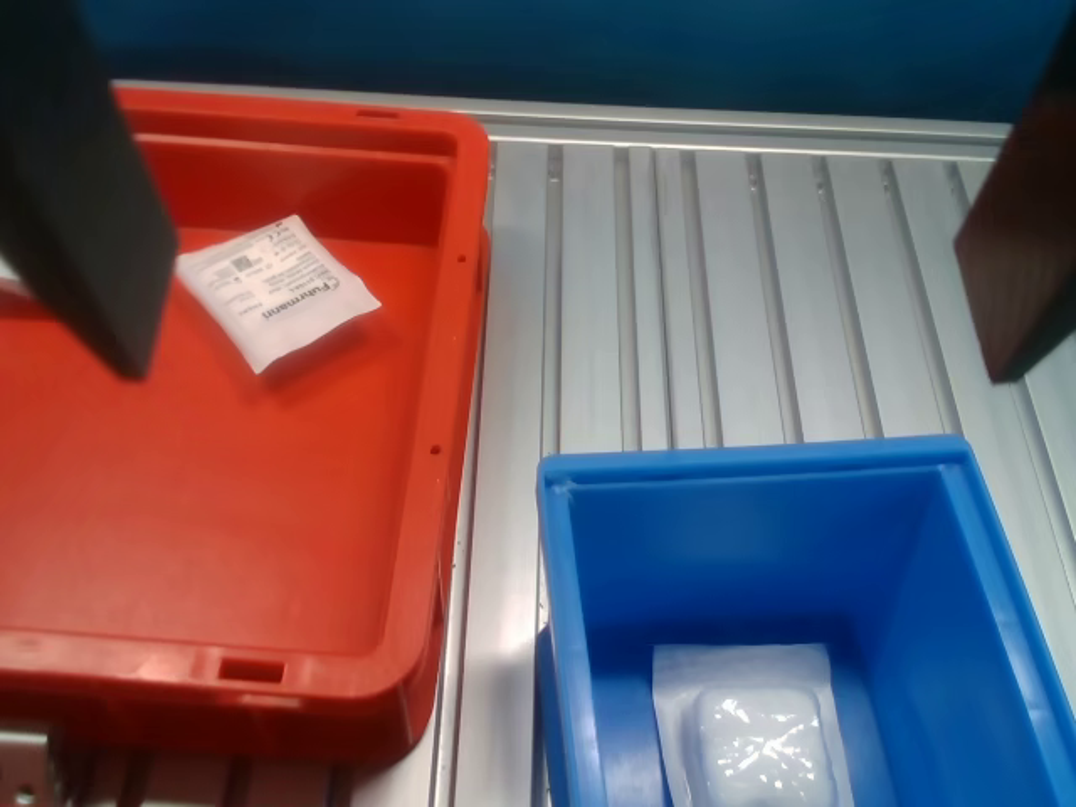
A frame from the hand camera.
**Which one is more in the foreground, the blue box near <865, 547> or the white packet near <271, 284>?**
The blue box, it seems.

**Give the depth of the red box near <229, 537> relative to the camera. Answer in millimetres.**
Looks like 459 millimetres.

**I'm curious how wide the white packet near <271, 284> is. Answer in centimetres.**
Looks like 6.5 centimetres.

